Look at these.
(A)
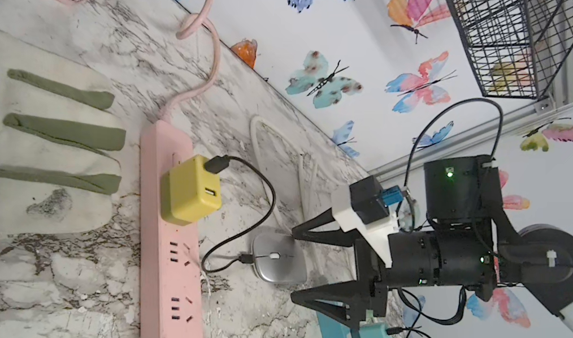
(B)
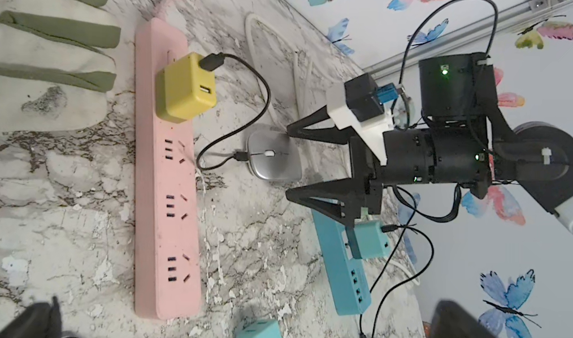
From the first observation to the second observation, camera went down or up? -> down
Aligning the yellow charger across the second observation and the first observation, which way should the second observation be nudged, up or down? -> down
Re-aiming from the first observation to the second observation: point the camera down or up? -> down
